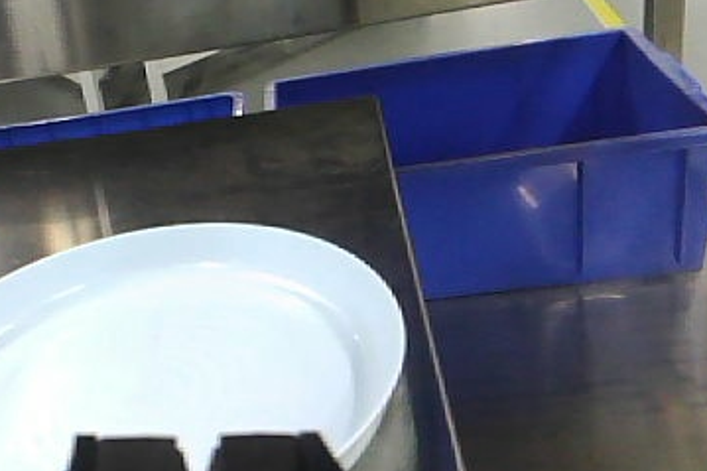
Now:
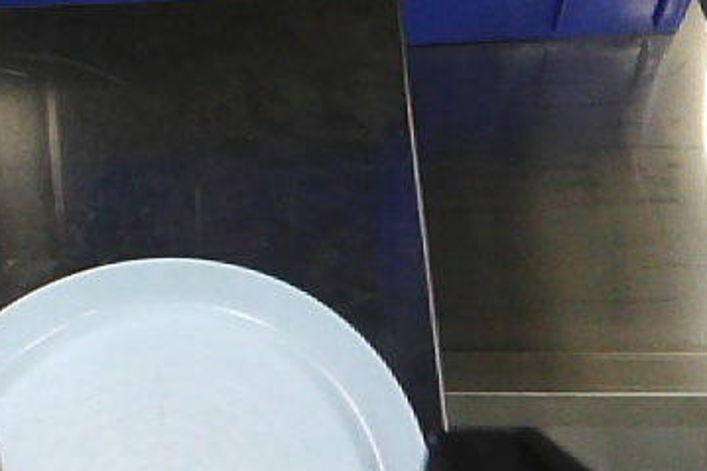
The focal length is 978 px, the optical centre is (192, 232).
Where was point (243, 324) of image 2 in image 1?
[236, 275]
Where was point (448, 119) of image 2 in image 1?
[490, 353]
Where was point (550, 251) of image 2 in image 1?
[611, 456]
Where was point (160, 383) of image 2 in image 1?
[160, 323]
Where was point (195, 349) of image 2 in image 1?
[193, 299]
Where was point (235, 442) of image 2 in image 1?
[227, 350]
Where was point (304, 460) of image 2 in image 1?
[291, 352]
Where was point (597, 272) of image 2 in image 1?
out of view
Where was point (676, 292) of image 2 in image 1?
out of view
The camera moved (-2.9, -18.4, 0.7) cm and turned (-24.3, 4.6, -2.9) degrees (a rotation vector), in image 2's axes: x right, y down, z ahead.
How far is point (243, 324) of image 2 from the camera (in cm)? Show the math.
In image 1: (236, 275)
Lens distortion: small
With the camera's turn undone = (236, 275) rotated by (24.3, -4.6, 2.9) degrees = (165, -158)
Disparity in y = -158 - 324 = -482 px
Pixels from centre = -158 - 232 = -390 px
Depth = (focal length * move down - pixels from centre * move ahead) / disparity = (978 * (-18.4) - (-390) * 0.7) / (-482) = (-17995.2 - (-273)) / (-482) = -17722.2 / (-482) = 36.8 cm
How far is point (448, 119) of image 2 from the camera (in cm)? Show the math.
In image 1: (490, 353)
Lens distortion: small
With the camera's turn undone = (490, 353) rotated by (24.3, -4.6, 2.9) degrees = (418, -56)
Disparity in y = -56 - 119 = -175 px
Pixels from centre = -56 - 232 = -288 px
Depth = (focal length * move down - pixels from centre * move ahead) / disparity = (978 * (-18.4) - (-288) * 0.7) / (-175) = (-17995.2 - (-201.6)) / (-175) = -17793.6 / (-175) = 101.7 cm
